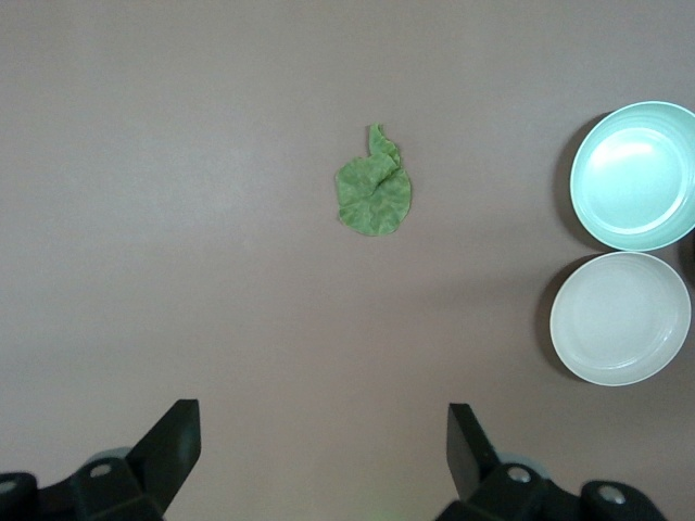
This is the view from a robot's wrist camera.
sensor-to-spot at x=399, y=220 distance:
23.5 inches.
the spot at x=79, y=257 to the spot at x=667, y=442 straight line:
36.7 inches.
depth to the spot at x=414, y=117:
22.7 inches.
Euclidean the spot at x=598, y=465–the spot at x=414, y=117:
23.7 inches.
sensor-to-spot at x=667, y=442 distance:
25.4 inches.
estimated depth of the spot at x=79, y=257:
24.0 inches.
